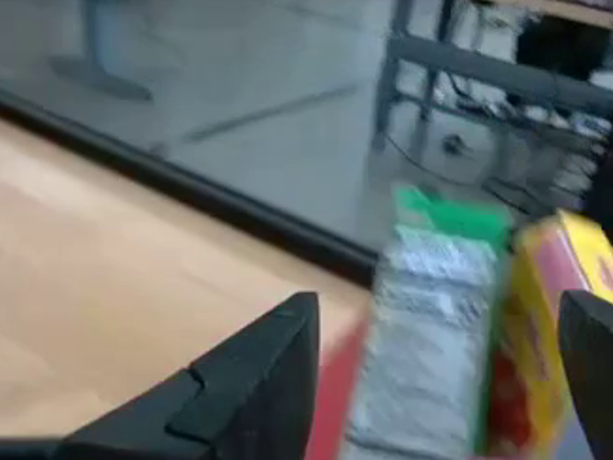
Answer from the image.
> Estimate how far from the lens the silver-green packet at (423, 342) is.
The depth of the silver-green packet at (423, 342) is 17.7 centimeters.
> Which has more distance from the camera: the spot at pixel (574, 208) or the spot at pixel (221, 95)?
Of the spot at pixel (221, 95) and the spot at pixel (574, 208), the one with the larger depth is the spot at pixel (221, 95).
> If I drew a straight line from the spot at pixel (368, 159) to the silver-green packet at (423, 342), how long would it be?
The spot at pixel (368, 159) and the silver-green packet at (423, 342) sit about 257.6 centimeters from each other.
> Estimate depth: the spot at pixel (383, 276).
In this image, the depth of the spot at pixel (383, 276) is roughly 19.0 centimeters.
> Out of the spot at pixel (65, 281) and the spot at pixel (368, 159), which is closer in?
Comparing the spot at pixel (65, 281) and the spot at pixel (368, 159), the smaller distance from the camera belongs to the spot at pixel (65, 281).
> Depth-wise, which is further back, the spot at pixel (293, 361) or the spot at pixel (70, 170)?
Between the spot at pixel (293, 361) and the spot at pixel (70, 170), the more distant from the lens is the spot at pixel (70, 170).
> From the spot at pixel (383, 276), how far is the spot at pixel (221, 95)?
The segment joining the spot at pixel (383, 276) and the spot at pixel (221, 95) has a length of 314.2 centimeters.
